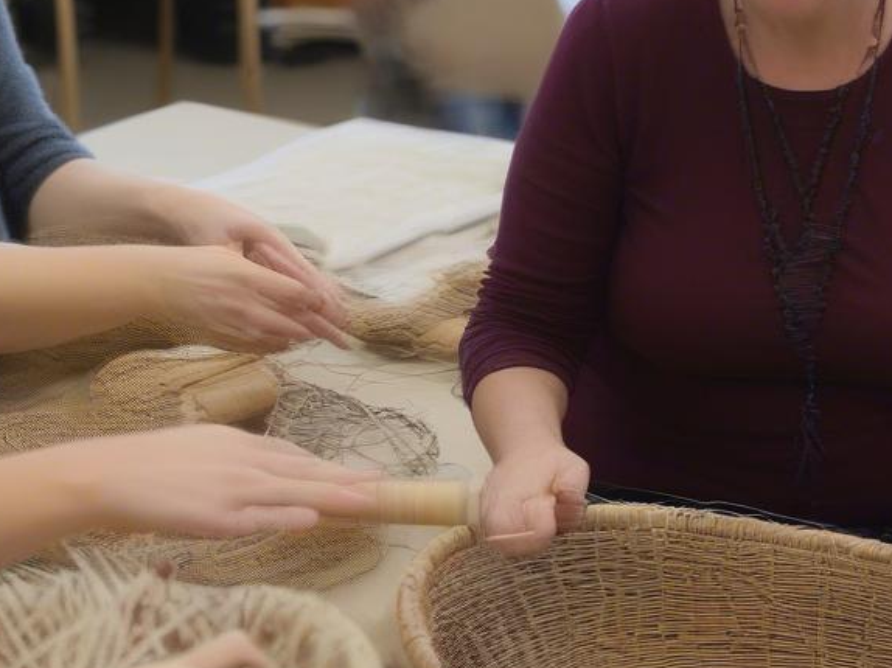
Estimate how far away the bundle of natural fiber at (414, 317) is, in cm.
203.9
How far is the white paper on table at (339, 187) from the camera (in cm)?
243.4
